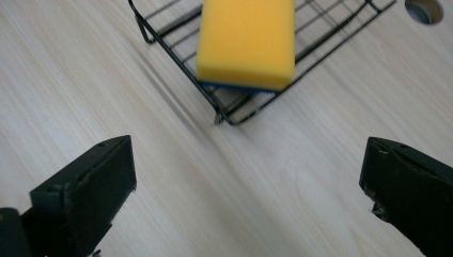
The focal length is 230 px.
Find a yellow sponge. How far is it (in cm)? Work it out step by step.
Position in the image: (246, 44)
Endpoints: (199, 45), (293, 45)
Apparent span = 293 - 199 = 94 px
True span ≈ 6.5 cm
Depth = focal length * true span / apparent span = 230 * 6.5 / 94 = 15.9 cm
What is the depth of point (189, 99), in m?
0.220
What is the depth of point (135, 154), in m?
0.202
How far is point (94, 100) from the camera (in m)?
0.211
